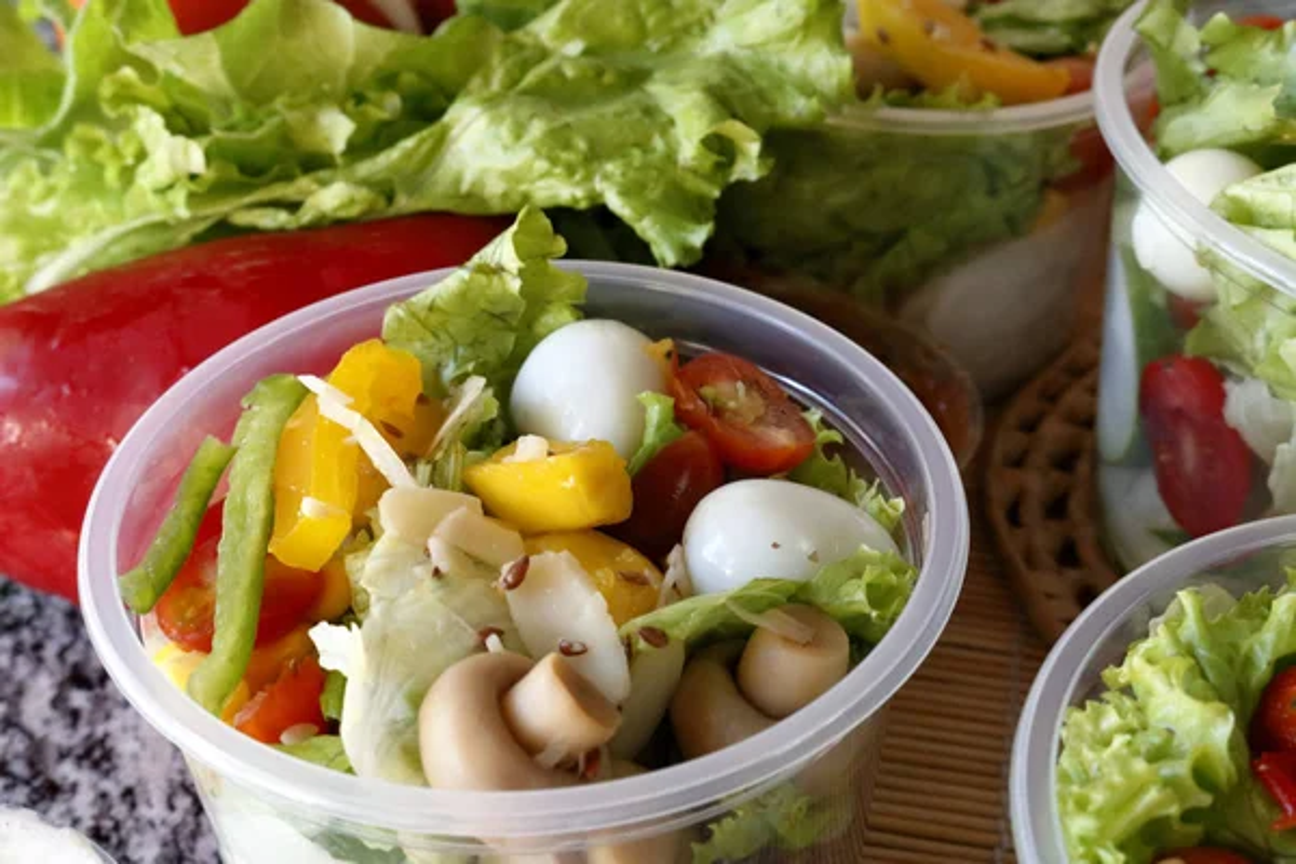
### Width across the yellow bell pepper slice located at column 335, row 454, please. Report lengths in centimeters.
1.7 cm.

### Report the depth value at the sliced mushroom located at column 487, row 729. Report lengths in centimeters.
29.3 cm.

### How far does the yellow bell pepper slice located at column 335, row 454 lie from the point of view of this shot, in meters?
0.330 m.

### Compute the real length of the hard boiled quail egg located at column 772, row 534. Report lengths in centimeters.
2.8 cm.

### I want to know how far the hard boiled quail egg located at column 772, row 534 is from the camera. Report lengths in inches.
12.7 in.

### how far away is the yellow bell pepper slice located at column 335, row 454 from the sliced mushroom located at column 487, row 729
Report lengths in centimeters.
5.7 cm.

